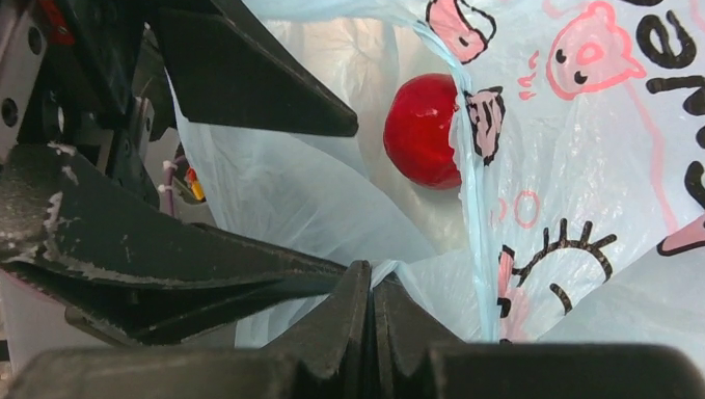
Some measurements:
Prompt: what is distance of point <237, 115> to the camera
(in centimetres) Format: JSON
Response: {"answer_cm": 19.7}

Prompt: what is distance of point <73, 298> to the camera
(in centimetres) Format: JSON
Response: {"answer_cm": 10.8}

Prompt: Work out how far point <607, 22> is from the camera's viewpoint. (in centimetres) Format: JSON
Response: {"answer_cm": 15.5}

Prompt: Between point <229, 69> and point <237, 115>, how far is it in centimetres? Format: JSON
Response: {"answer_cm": 2.6}

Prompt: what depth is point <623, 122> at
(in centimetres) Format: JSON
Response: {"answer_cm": 14.5}

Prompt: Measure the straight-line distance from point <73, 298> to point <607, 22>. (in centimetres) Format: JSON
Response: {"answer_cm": 18.4}

